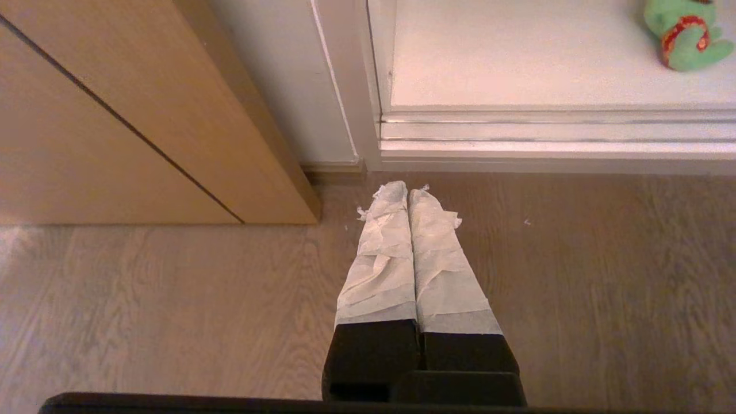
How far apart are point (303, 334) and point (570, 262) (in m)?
0.498

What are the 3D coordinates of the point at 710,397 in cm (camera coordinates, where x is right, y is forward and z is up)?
(52.8, 57.7, -28.8)

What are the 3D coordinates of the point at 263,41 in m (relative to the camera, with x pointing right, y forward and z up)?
(-0.132, 0.463, 0.212)

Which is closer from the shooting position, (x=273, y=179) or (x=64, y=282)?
(x=273, y=179)

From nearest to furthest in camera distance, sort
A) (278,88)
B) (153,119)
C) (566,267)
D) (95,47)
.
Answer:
(95,47) < (153,119) < (278,88) < (566,267)

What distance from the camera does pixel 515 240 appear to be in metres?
0.701

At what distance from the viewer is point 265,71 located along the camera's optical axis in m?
0.508

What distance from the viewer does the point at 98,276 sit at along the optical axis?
761 millimetres

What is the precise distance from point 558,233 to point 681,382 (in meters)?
0.291

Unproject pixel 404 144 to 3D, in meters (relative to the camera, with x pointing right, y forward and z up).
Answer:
(0.069, 0.730, 0.131)

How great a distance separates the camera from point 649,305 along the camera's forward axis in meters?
0.634

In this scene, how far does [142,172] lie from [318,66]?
0.307m

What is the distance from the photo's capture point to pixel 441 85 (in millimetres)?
759

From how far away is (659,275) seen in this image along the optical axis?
2.135 ft

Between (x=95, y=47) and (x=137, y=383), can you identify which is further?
(x=137, y=383)

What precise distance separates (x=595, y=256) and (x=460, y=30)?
0.533 m

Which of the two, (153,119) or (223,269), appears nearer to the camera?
(153,119)

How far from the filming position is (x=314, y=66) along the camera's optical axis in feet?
1.649

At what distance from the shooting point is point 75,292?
2.472 ft

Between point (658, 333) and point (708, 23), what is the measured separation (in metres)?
0.568

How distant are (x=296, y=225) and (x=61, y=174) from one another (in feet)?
1.268

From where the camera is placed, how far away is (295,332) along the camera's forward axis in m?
0.678

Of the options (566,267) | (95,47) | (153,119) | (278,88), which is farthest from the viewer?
(566,267)
